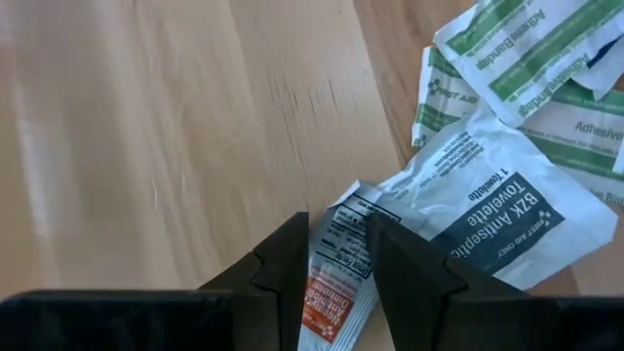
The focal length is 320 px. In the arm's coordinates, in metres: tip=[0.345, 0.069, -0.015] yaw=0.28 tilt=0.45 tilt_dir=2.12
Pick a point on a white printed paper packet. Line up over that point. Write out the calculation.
White printed paper packet: at (519, 44)
Where the gripper would land: (343, 233)
Gap right in the image ≈ 0.051 m
Gap up in the image ≈ 0.055 m
Image right, in the arm's axes = (cos(yaw), sin(yaw)) = (cos(0.28), sin(0.28)) = (0.961, 0.276)
Image up, in the arm's axes = (-sin(yaw), cos(yaw)) = (-0.276, 0.961)
Move = gap right × image right + gap up × image up = 0.051 × (0.961, 0.276) + 0.055 × (-0.276, 0.961) = (0.034, 0.067) m
New position = tip + move = (0.345, 0.069) + (0.034, 0.067) = (0.379, 0.136) m
Distance to move = √(0.034² + 0.067²) = 0.075 m
Lined up before the move (within 0.02 m)? 0.075 ≥ 0.02, so no
